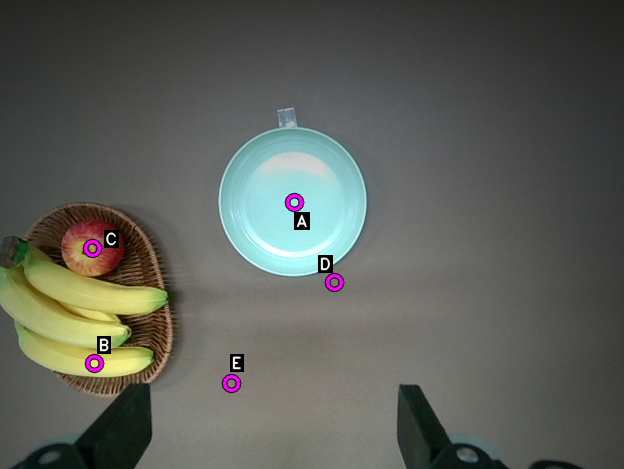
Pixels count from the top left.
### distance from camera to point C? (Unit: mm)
529 mm

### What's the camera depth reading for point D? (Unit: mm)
591 mm

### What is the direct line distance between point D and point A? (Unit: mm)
125 mm

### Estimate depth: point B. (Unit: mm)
561 mm

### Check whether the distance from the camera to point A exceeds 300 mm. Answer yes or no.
yes

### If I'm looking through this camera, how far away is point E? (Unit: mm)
613 mm

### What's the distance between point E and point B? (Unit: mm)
191 mm

